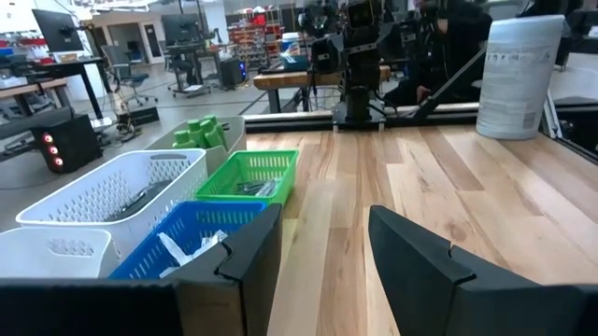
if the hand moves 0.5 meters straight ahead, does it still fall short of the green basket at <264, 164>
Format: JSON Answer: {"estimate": false}
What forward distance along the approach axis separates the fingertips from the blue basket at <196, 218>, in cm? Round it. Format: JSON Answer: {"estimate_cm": 23}
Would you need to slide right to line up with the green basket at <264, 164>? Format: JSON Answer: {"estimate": false}
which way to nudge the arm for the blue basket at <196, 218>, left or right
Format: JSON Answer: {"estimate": "left"}
